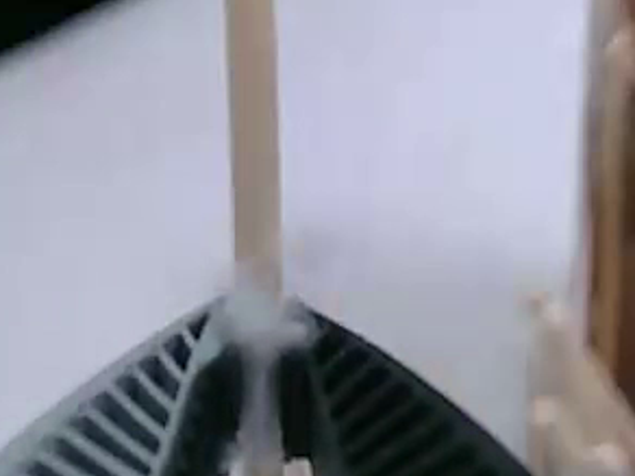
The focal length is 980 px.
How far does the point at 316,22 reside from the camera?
451mm

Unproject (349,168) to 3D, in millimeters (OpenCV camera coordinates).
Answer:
(13, -29, 410)

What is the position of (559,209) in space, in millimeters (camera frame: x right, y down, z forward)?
(94, -11, 382)

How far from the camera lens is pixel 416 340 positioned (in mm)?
369

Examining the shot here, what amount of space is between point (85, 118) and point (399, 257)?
6.58 inches

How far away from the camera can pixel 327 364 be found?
123mm

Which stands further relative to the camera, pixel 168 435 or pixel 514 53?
pixel 514 53

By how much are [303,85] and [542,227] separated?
0.412 feet

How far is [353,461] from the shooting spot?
10.6 cm

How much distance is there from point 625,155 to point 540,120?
0.661 ft

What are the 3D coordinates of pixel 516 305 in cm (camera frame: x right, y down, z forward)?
(7.3, 2.5, 36.7)

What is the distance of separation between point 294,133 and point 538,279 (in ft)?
0.403

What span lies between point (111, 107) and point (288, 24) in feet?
0.299

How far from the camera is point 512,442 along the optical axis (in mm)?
346

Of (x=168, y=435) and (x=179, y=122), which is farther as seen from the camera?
(x=179, y=122)

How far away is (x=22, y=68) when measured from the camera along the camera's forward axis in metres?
0.477

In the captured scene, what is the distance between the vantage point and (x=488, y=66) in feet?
1.379

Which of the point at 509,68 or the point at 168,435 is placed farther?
the point at 509,68

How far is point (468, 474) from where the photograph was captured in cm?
10.2

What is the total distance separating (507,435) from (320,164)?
0.446 feet

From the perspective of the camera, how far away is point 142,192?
426 mm
